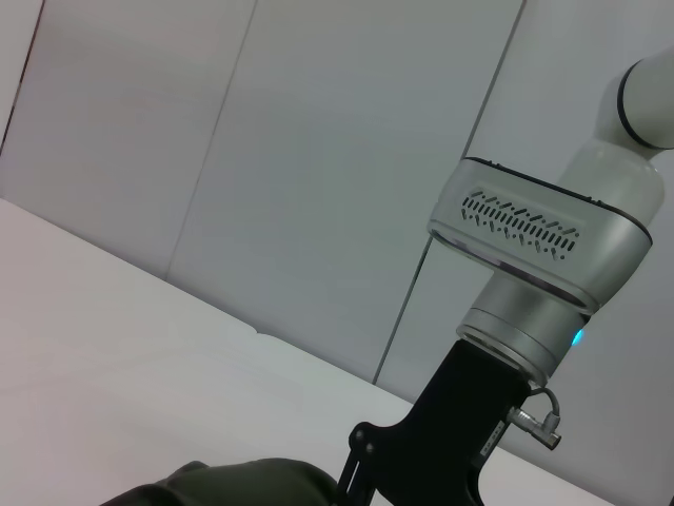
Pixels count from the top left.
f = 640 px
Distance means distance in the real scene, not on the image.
Q1. How far is the spot at pixel (187, 264) from the spot at pixel (26, 439)? A rough figure will do.
A1. 0.56 m

Q2. Please verify whether the lens is less than 0.5 m from the spot at pixel (38, 136).
A2. No

Q3. The spot at pixel (301, 444) and the spot at pixel (155, 59): which one is nearer to the camera?
A3. The spot at pixel (301, 444)

Q4. Quick one: depth of the spot at pixel (410, 272)? A rough figure will do.
A4. 0.90 m

Q5. Is the distance from the camera to the spot at pixel (461, 477) greater than the distance to the spot at pixel (26, 439)?
A5. No

Q6. What is the depth value of the spot at pixel (187, 264)? A rough figure will do.
A6. 1.03 m

Q7. So how far is the spot at pixel (461, 477) from the spot at pixel (38, 136)? A rough figure will do.
A7. 1.01 m

